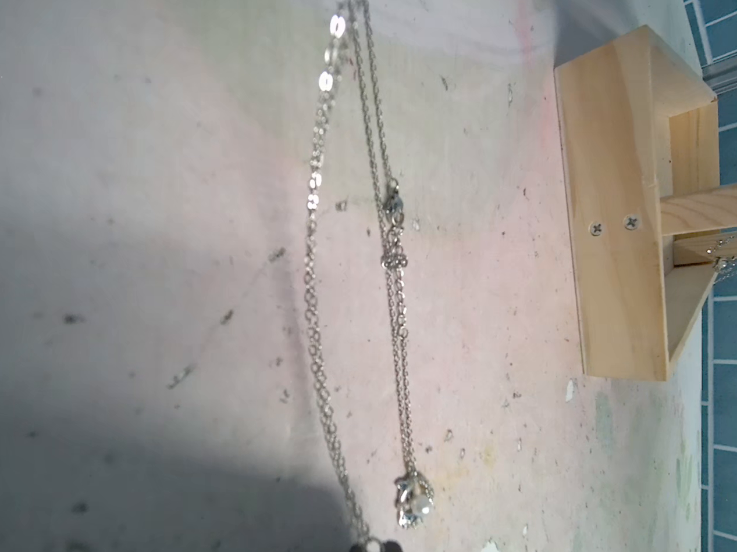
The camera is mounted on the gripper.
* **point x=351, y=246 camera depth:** 10 cm
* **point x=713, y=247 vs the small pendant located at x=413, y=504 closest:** the small pendant located at x=413, y=504
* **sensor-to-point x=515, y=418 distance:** 16 cm
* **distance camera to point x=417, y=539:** 11 cm
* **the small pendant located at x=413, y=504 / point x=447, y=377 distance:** 4 cm
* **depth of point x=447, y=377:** 13 cm
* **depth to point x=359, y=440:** 10 cm
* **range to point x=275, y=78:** 9 cm
